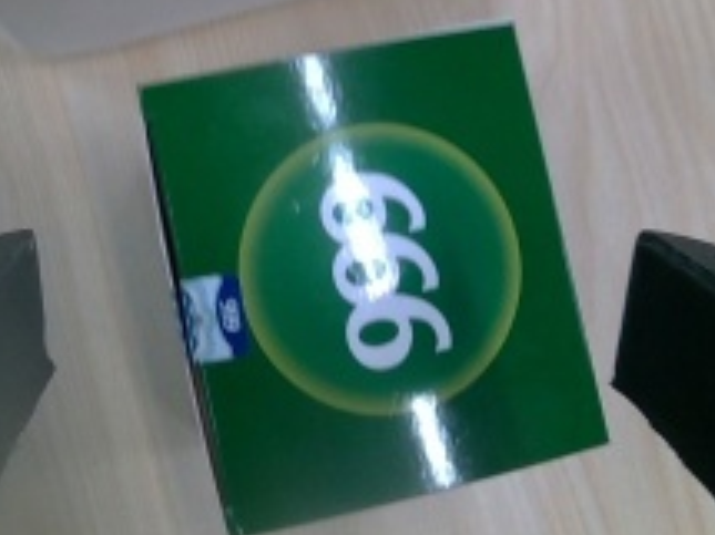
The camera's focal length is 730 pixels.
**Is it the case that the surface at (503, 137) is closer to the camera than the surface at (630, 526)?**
Yep.

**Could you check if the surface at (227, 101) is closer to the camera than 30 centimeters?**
Yep.

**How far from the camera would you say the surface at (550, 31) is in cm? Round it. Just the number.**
23

